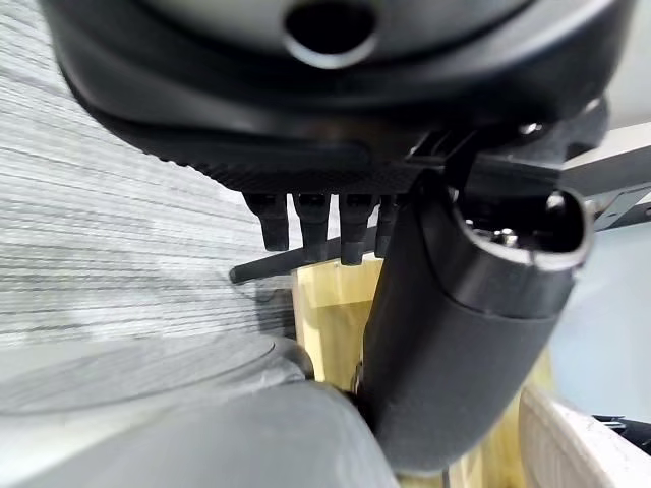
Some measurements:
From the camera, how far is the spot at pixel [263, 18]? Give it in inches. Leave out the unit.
1.6

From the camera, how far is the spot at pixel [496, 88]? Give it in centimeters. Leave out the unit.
4.7

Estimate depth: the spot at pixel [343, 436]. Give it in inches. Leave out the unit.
3.4

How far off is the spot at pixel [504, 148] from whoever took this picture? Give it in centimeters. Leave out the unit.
5.4

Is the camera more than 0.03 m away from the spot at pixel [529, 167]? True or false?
true

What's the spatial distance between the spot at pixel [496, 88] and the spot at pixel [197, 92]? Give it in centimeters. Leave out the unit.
4.6

